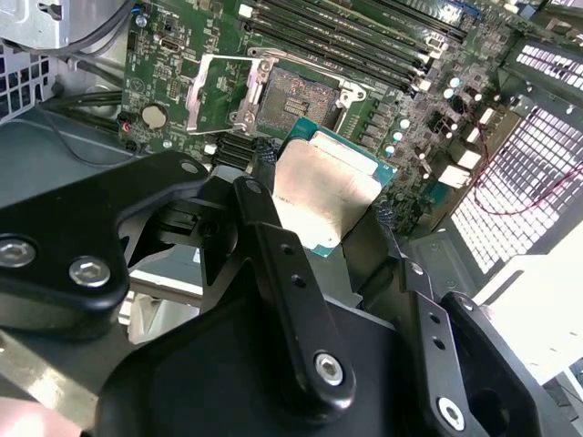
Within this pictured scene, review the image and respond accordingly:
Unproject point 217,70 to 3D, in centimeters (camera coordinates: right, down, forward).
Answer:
(-5.9, -11.9, 29.4)

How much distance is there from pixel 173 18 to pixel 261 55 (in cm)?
7.1

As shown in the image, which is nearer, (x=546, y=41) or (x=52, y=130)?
(x=546, y=41)

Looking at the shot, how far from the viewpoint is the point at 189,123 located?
266 mm

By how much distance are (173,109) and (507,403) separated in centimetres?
30.7

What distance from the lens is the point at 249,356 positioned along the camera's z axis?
65 millimetres

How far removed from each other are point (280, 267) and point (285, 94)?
25.0cm

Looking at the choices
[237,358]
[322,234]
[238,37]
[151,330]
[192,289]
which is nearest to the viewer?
[237,358]

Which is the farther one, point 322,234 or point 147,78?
point 147,78

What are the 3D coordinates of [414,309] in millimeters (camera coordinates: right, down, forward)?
(32, 24, 93)

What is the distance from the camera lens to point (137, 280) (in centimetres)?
22.4

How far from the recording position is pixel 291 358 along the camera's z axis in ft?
0.200

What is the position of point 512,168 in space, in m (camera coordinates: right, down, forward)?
(0.169, -0.036, 0.272)

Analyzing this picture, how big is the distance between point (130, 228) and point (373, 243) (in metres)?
0.085

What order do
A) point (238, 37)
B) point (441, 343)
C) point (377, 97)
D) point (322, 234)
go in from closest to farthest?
1. point (441, 343)
2. point (322, 234)
3. point (238, 37)
4. point (377, 97)

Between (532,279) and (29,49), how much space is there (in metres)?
0.350

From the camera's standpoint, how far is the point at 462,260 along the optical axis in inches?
11.50

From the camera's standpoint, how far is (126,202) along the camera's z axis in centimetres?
8.2

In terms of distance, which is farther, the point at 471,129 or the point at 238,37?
the point at 471,129

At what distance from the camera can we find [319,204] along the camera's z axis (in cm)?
14.7

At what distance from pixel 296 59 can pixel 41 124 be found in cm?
23.1

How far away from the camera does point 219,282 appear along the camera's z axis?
0.100 m

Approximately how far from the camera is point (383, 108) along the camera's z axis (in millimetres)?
302
